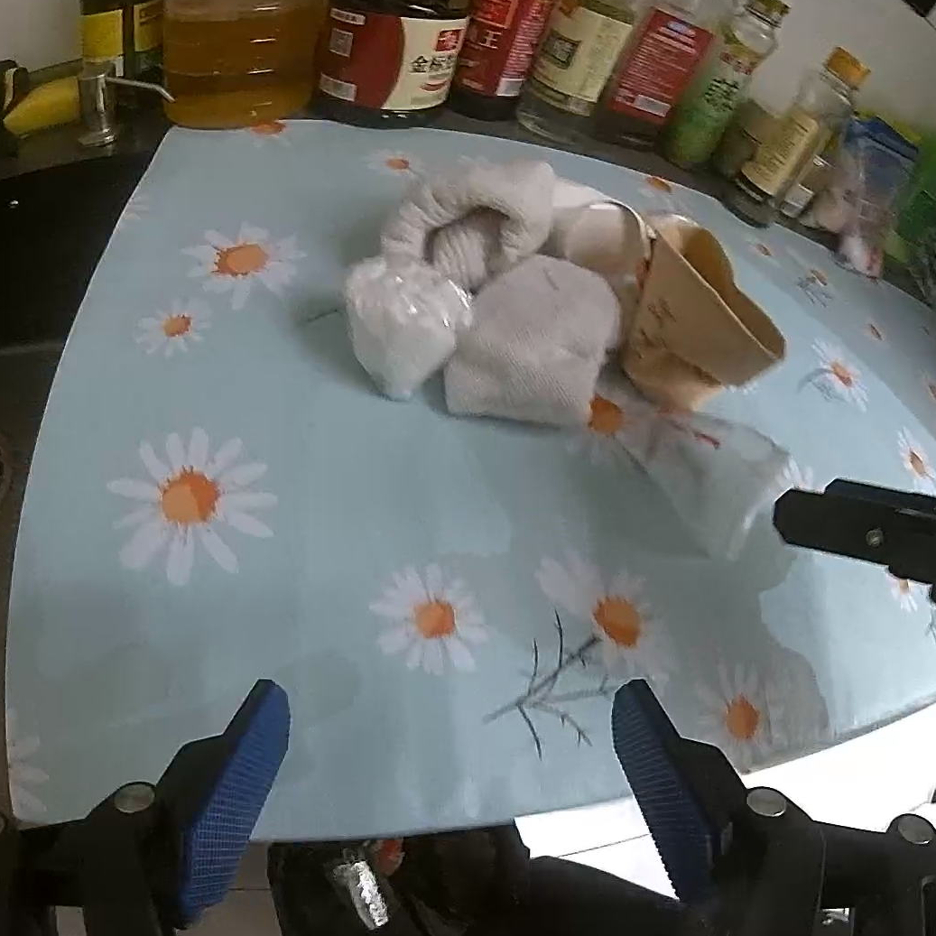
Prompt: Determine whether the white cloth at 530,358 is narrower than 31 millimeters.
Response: no

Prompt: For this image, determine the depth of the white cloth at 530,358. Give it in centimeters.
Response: ~20.5 centimeters

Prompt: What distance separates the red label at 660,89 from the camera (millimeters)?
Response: ~314 millimeters

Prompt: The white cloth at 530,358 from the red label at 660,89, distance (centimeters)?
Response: ~34.6 centimeters

